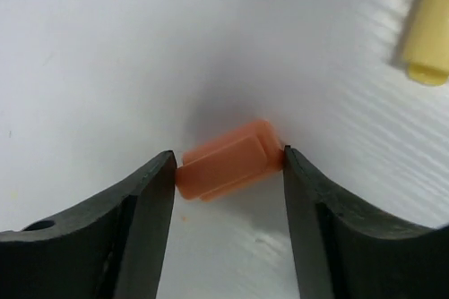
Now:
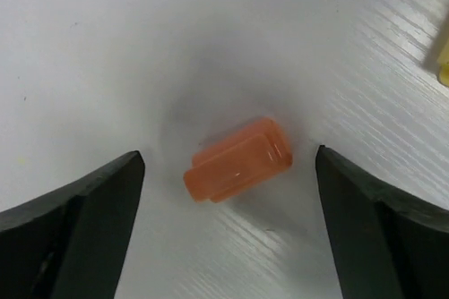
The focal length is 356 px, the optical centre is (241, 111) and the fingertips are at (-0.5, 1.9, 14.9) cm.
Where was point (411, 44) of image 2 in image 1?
[377, 42]
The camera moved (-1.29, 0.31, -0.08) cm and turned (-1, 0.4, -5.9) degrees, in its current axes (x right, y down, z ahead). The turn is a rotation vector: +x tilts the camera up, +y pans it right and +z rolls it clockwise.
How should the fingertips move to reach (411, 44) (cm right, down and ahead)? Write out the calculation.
Match in image 1: (377, 42)
Lens distortion: small
Without the rotation = (377, 42) rotated by (1, -0.4, 5.9) degrees = (381, 50)
Parallax in x = 381 - 411 = -30 px
Pixels from centre = 381 - 241 = 140 px
Depth = (focal length * move right - pixels from centre * move ahead) / parallax = (356 * (-1.29) - 140 * (-0.08)) / (-30) = (-459.24 - (-11.2)) / (-30) = -448.04 / (-30) = 14.9 cm
Right of the camera = (x - centre x) * depth / focal length = (411 - 241) * 14.9 / 356 = 7.1 cm
Down from the camera = (y - centre y) * depth / focal length = (44 - 111) * 14.9 / 356 = -2.8 cm
From the fingertips = (right, down, depth) - fingertips = (7.1, -2.8, 14.9) - (-0.5, 1.9, 14.9) = (7.6, -4.7, 0.0) cm
Between the fingers? no
